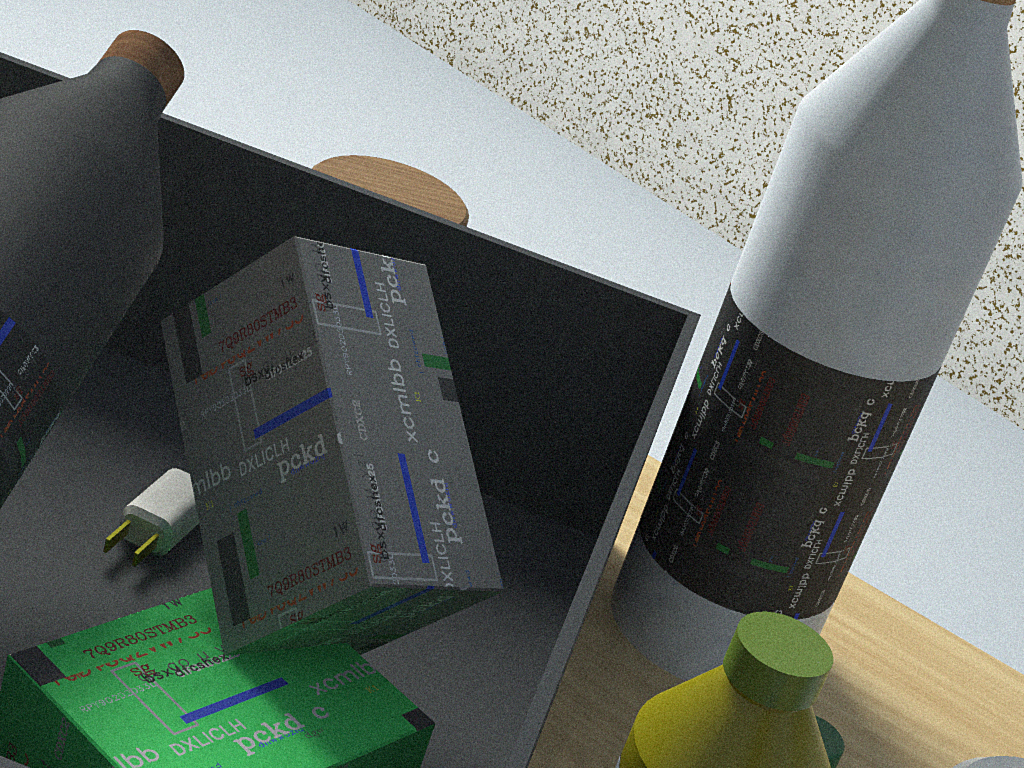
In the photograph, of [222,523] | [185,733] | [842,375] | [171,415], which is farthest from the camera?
[171,415]

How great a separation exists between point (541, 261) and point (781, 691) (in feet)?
0.983

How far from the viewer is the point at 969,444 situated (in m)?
3.107

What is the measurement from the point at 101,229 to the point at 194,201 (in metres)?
0.190

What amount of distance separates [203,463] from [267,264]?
0.240ft

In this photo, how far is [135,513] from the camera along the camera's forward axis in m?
0.777

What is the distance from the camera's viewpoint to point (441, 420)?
69.4 cm

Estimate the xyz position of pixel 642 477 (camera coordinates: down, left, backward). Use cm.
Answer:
(4.4, -6.2, -94.9)

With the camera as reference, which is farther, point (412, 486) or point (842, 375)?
point (842, 375)

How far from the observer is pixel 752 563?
78.8 centimetres

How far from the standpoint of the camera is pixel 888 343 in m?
0.739

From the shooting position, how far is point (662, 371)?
84.5cm

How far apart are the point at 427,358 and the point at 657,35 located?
2.913 m

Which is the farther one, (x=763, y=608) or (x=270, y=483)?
(x=763, y=608)

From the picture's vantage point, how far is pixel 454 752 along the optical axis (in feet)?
2.407

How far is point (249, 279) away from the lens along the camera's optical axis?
2.252 ft

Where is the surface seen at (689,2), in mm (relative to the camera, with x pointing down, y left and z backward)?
(-664, -309, -3476)

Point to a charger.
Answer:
[157,516]
